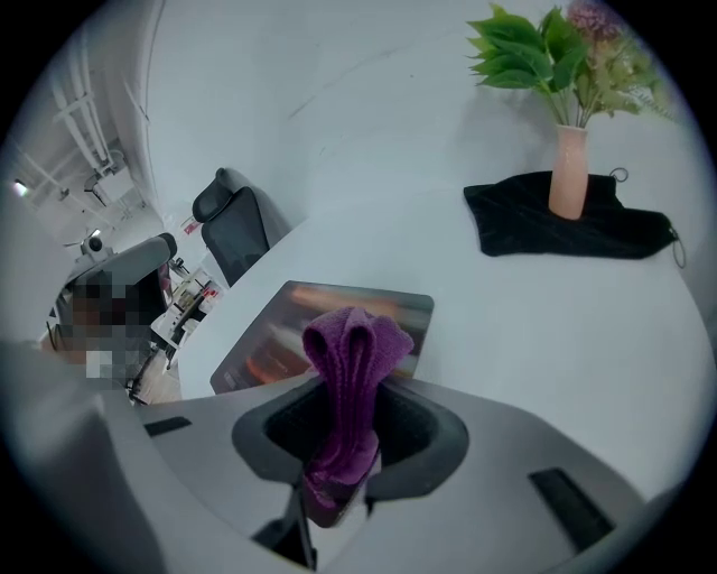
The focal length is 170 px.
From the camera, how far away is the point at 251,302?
299 mm

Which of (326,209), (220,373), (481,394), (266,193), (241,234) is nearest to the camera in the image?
(481,394)

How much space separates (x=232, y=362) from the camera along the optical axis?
0.194 meters

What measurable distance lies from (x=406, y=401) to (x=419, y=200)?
376 millimetres

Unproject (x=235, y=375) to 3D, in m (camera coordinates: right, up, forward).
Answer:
(-0.155, -0.112, 0.175)

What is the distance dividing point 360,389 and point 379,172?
1.454ft

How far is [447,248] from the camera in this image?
19.8 centimetres

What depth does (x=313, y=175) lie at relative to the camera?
1.478ft

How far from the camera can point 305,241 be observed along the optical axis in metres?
0.413

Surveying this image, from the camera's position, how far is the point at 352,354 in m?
0.088

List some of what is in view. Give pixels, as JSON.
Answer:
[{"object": "cloth", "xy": [350, 338]}]

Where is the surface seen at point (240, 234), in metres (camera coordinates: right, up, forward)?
(-0.562, 0.253, 0.702)

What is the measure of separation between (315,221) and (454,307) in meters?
0.494

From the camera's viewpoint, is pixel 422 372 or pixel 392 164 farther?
pixel 392 164

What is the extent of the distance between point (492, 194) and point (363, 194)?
12.58 inches

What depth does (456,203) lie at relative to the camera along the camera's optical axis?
0.269 meters

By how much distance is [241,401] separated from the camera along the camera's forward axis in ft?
0.197

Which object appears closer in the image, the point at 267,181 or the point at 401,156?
the point at 401,156
